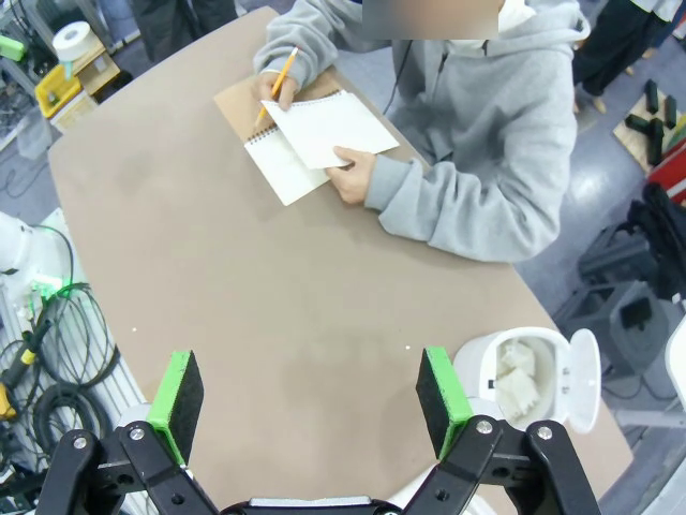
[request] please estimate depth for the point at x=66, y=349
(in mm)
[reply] I'd say 693 mm.
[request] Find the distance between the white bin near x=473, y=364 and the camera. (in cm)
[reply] I'd estimate 45.8 cm.
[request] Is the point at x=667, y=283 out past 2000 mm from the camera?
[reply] no
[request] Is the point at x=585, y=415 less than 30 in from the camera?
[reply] yes
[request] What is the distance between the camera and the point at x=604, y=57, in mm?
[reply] Roughly 1298 mm.
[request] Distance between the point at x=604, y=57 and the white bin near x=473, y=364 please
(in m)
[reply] roughly 1.702 m
